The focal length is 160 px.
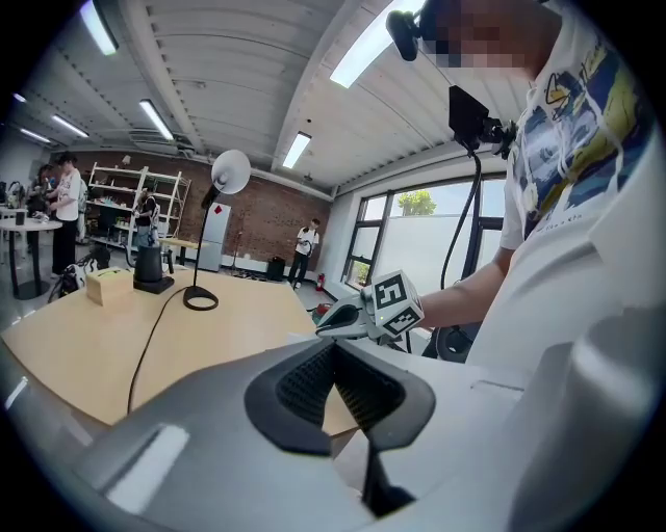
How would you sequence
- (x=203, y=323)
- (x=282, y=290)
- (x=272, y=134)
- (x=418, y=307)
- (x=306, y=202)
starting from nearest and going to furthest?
1. (x=418, y=307)
2. (x=203, y=323)
3. (x=282, y=290)
4. (x=272, y=134)
5. (x=306, y=202)

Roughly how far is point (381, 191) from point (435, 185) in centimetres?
121.3

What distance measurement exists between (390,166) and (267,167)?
2.911 meters

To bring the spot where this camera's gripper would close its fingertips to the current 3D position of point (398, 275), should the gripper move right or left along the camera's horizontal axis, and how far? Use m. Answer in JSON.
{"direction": "right", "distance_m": 0.098}

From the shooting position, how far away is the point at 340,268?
3.751 m

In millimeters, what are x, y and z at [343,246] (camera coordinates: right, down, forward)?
(231, -418, 3692)

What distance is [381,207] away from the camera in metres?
3.145

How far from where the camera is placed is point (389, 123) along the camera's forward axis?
1.535 meters

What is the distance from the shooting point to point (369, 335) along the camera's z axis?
242 mm

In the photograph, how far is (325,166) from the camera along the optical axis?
3.100 m

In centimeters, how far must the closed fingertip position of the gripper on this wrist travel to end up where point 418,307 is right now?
16.8

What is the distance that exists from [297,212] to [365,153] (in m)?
2.343

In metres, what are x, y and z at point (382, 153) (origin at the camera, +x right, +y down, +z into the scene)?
(0.798, -1.846, 2.228)

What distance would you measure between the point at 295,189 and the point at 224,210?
6.162 feet

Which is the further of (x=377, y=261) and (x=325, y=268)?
(x=325, y=268)

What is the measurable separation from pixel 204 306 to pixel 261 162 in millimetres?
3968

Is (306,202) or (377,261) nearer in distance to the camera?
(377,261)

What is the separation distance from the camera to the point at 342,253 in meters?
3.712

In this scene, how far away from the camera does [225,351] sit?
1.124ft

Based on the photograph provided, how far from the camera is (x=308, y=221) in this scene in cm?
420.7

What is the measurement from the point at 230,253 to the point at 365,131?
379.6 centimetres

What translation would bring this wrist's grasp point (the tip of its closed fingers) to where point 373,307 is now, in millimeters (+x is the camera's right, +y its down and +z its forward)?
(59, 20, 151)

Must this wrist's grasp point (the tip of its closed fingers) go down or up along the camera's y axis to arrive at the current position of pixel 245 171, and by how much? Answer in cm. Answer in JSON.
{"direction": "up", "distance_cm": 39.6}

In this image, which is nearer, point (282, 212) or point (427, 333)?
point (427, 333)

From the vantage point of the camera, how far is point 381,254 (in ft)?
9.595

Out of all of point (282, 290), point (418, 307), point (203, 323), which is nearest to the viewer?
point (418, 307)

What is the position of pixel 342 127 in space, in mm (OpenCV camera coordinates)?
(124, -1960, 1821)
